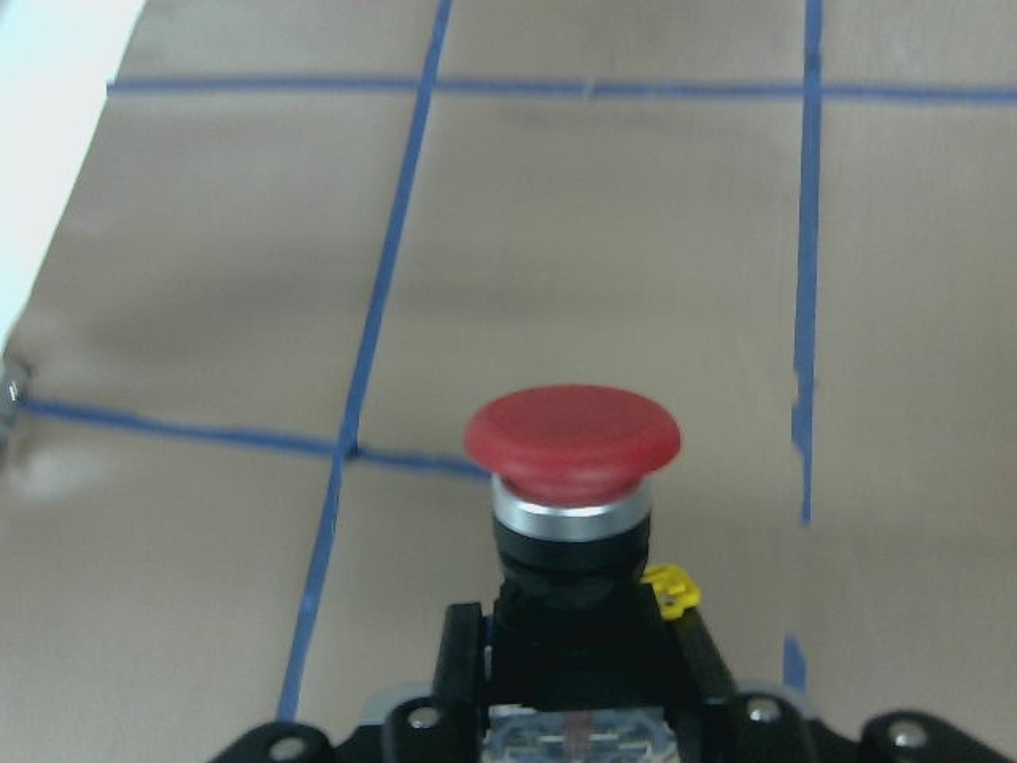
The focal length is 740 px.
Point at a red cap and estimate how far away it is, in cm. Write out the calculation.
Position in the image: (566, 444)
Endpoints: (470, 455), (679, 435)
Apparent size = sqrt((679 - 470)^2 + (455 - 435)^2) = 210 px
Real size: about 3.7 cm
Distance from the camera = focal length * real size / apparent size = 740 * 3.7 / 210 = 13.0 cm
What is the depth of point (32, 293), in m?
0.480
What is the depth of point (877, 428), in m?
0.366
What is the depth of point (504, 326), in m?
0.417
